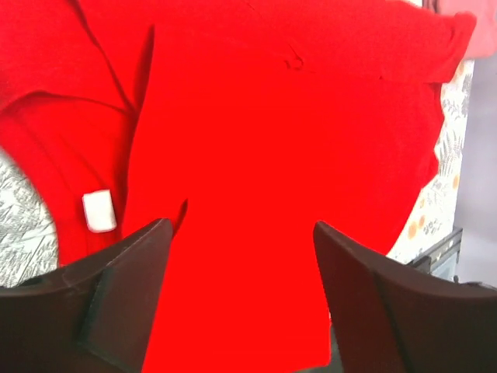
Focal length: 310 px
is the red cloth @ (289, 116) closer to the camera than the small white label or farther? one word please Farther.
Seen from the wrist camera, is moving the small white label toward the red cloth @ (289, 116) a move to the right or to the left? Right.
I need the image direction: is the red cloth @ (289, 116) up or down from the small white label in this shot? Up.
